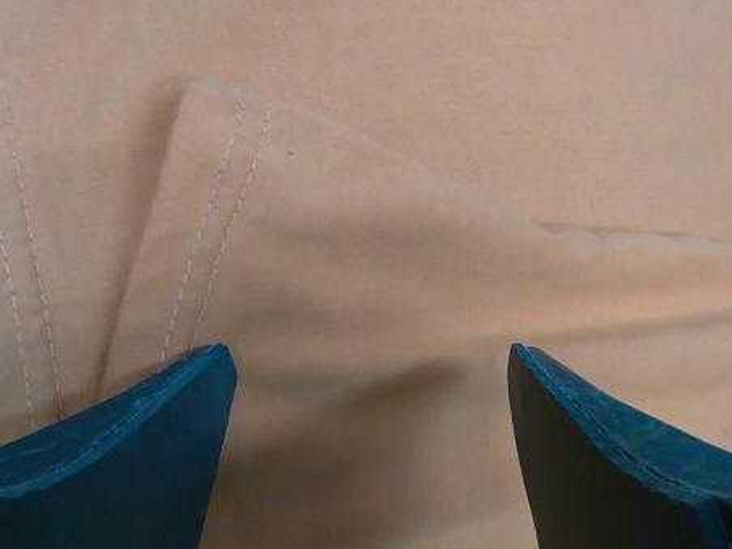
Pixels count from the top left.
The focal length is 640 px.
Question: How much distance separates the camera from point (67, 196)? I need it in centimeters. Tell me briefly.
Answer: 14.8 cm.

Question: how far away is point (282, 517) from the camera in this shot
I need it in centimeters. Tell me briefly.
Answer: It's roughly 15.3 cm from the lens.

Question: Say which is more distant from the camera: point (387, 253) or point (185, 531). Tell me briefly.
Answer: Looks like point (387, 253).

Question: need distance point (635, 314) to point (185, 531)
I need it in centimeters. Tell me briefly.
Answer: 14.5 cm

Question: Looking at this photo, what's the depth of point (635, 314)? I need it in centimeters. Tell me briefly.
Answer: About 19.5 cm from the camera.

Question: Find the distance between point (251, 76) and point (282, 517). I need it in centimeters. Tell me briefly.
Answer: About 11.1 cm.

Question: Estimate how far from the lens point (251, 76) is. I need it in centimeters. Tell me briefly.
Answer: Roughly 16.5 cm from the viewpoint.

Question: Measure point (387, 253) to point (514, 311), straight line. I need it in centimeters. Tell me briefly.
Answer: About 4.2 cm.

